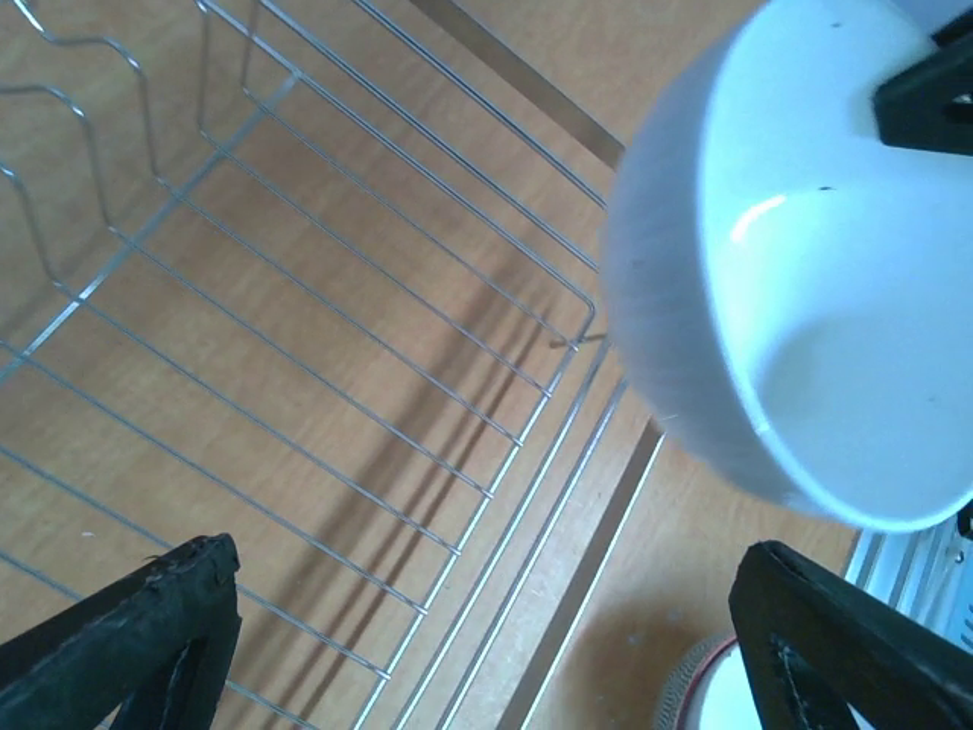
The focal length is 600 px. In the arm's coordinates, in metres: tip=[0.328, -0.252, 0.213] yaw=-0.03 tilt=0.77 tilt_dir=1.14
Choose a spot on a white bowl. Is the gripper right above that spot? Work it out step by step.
White bowl: at (788, 254)
Going straight down, the gripper lands at: (335, 527)
Gap right in the picture ≈ 0.109 m
Gap up in the picture ≈ 0.084 m
Picture right, in the arm's axes = (cos(yaw), sin(yaw)) = (cos(-0.03), sin(-0.03)) = (1.000, -0.030)
Picture up, in the arm's axes = (-sin(yaw), cos(yaw)) = (0.030, 1.000)
Move = gap right × picture right + gap up × picture up = 0.109 × (1.000, -0.030) + 0.084 × (0.030, 1.000) = (0.112, 0.081) m
New position = tip + move = (0.328, -0.252) + (0.112, 0.081) = (0.440, -0.171) m
Distance to move = √(0.112² + 0.081²) = 0.138 m
Lined up (within 0.02 m)? 0.138 ≥ 0.02, so no
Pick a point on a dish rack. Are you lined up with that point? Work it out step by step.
Dish rack: at (201, 353)
Going straight down, the gripper lands at: (335, 527)
Gap right in the picture ≈ -0.066 m
Gap up in the picture ≈ 0.077 m
Picture right, in the arm's axes = (cos(yaw), sin(yaw)) = (cos(-0.03), sin(-0.03)) = (1.000, -0.030)
Picture up, in the arm's axes = (-sin(yaw), cos(yaw)) = (0.030, 1.000)
Move = gap right × picture right + gap up × picture up = -0.066 × (1.000, -0.030) + 0.077 × (0.030, 1.000) = (-0.064, 0.079) m
New position = tip + move = (0.328, -0.252) + (-0.064, 0.079) = (0.264, -0.173) m
Distance to move = √((-0.064)² + 0.079²) = 0.102 m
Lined up (within 0.02 m)? 0.102 ≥ 0.02, so no
